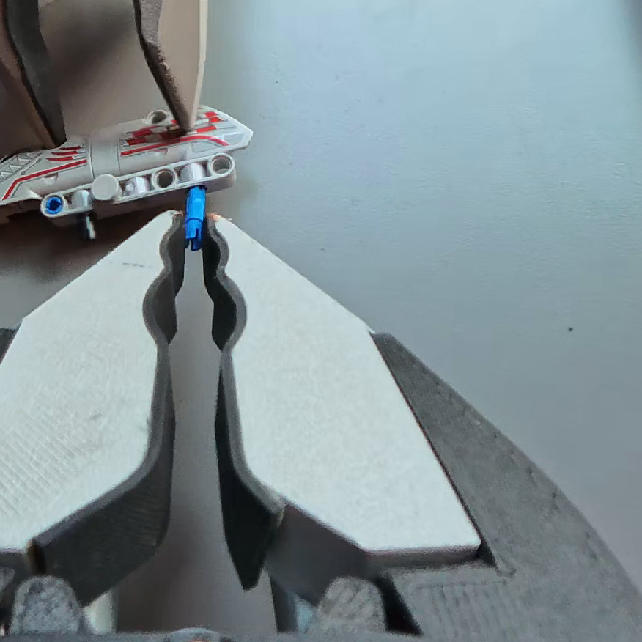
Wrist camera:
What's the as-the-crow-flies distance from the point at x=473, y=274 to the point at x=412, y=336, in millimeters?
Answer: 23 millimeters
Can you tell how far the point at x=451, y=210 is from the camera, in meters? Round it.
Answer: 0.17 meters
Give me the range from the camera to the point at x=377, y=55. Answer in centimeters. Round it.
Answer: 18 centimeters
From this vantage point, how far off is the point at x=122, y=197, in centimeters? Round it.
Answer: 16 centimeters
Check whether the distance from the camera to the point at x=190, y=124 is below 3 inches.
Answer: No
